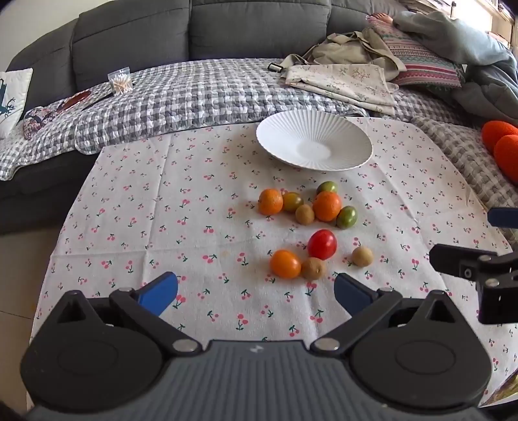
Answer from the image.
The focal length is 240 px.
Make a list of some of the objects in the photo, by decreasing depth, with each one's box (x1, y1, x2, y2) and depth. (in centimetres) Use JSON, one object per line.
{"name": "beige bag", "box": [268, 28, 407, 81], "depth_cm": 62.6}
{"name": "folded floral cloth", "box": [285, 64, 396, 116], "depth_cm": 57.4}
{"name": "red patterned pillow", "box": [368, 17, 461, 87], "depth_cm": 52.2}
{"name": "white fluted plate", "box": [256, 110, 373, 171], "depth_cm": 45.7}
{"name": "green tomato", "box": [317, 181, 338, 195], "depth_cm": 34.5}
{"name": "green tomato", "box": [283, 192, 304, 213], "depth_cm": 33.1}
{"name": "orange tomato", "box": [258, 189, 283, 216], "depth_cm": 32.0}
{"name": "brown longan fruit", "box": [295, 204, 315, 225], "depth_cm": 31.5}
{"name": "orange tomato", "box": [312, 191, 342, 222], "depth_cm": 30.9}
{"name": "green tomato", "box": [336, 206, 358, 229], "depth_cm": 30.8}
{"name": "red tomato", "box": [307, 229, 337, 260], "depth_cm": 27.2}
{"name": "brown longan fruit", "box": [352, 246, 374, 267], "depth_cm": 27.1}
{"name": "orange tomato", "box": [270, 249, 301, 279], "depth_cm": 26.2}
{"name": "brown longan fruit", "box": [301, 257, 326, 280], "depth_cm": 26.0}

